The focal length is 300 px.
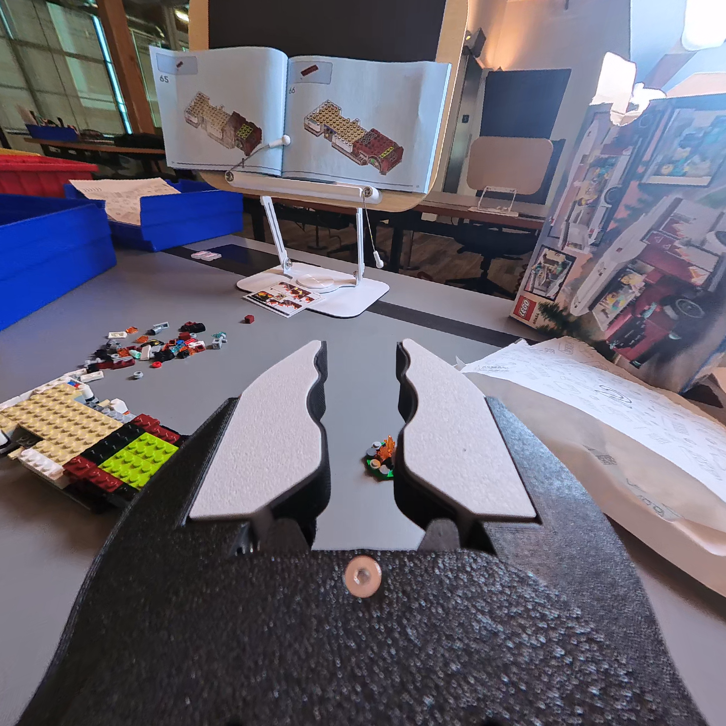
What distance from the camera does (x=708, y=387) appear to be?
0.36 m

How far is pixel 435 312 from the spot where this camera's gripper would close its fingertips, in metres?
0.36

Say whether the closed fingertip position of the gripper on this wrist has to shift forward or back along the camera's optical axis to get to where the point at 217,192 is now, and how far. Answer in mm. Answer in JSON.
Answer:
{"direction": "forward", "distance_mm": 554}

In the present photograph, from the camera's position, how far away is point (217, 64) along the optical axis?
1.189ft

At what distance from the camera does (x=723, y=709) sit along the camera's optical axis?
0.455ft

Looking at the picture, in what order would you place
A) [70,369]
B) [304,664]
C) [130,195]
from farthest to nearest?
[130,195], [70,369], [304,664]

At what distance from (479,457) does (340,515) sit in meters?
0.15

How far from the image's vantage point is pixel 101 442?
201 millimetres

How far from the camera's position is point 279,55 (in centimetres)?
34.6

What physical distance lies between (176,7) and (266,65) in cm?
641.8

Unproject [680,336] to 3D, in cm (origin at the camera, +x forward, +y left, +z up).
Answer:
(31.2, -32.5, 2.7)

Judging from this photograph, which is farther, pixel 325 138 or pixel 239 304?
pixel 239 304

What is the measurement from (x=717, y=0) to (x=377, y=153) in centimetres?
42.3

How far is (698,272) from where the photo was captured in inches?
11.44

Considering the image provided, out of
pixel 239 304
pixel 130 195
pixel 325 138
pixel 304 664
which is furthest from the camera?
pixel 130 195

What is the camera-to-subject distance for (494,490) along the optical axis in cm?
6.7

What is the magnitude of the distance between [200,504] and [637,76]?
65.5 cm

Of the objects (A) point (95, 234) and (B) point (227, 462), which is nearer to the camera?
(B) point (227, 462)

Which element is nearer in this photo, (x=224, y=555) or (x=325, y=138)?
(x=224, y=555)

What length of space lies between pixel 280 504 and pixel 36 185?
98.5 cm

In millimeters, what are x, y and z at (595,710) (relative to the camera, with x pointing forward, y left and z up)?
(37, -29, -43)

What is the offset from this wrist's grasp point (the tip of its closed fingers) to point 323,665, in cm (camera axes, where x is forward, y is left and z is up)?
(-10.3, 0.5, -4.9)

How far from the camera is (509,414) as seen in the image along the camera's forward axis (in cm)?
8.7

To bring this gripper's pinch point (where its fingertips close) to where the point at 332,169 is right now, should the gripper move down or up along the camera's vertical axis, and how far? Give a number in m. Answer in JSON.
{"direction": "up", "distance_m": 0.230}

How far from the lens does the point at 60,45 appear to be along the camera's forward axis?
4.38m

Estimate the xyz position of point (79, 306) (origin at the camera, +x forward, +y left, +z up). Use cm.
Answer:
(40.7, 38.0, 7.6)

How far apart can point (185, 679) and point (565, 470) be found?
3.10 inches
